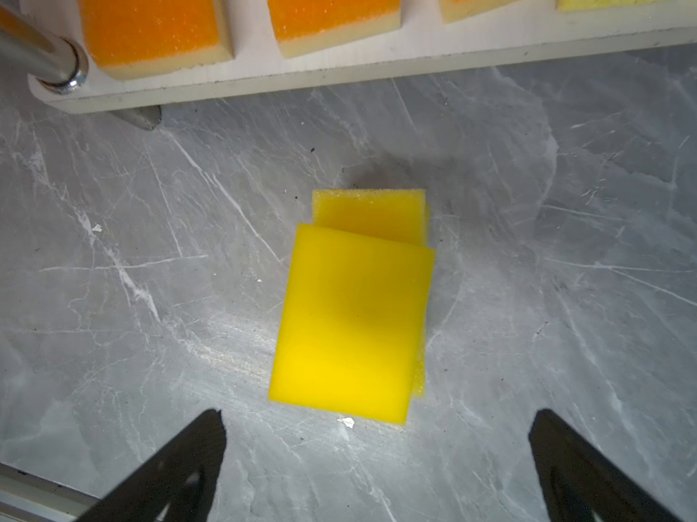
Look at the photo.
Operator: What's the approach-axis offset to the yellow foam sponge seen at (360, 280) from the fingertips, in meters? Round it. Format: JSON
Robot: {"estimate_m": 0.07}
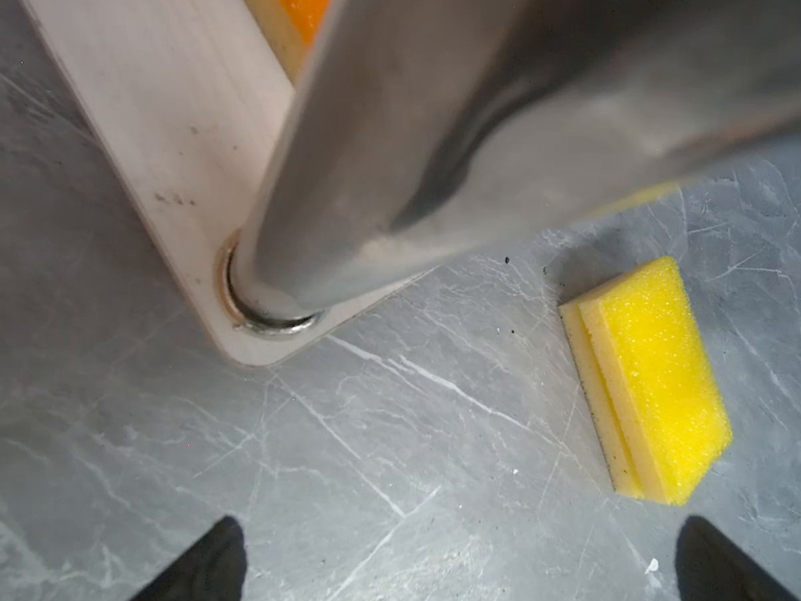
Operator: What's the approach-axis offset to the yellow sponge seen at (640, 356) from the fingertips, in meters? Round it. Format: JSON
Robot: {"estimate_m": 0.14}
